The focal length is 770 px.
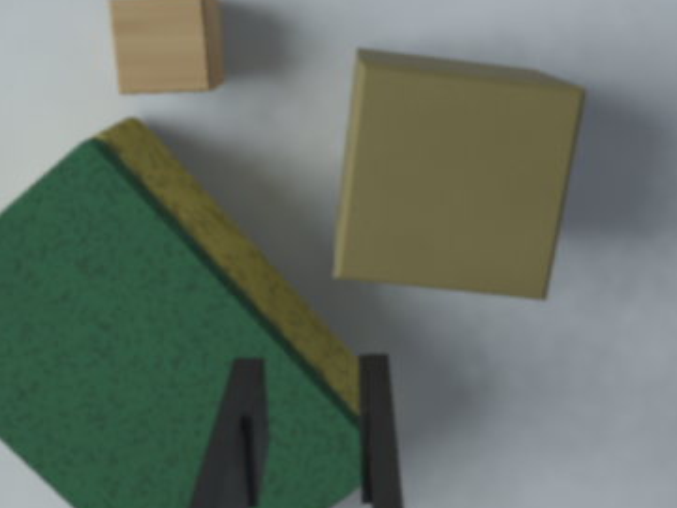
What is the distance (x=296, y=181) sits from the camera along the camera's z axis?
21.2cm

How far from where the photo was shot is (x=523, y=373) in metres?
0.230

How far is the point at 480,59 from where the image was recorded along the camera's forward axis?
0.201 m

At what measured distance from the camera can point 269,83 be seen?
204 mm

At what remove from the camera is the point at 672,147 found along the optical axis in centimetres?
20.8

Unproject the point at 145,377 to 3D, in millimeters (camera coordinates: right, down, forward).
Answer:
(-46, 29, 188)

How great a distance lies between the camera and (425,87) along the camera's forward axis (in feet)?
0.514

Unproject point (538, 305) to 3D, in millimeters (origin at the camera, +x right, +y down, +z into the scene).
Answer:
(58, 15, 223)

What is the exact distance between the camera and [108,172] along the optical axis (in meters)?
0.172

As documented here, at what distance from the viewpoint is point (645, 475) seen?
0.241 metres
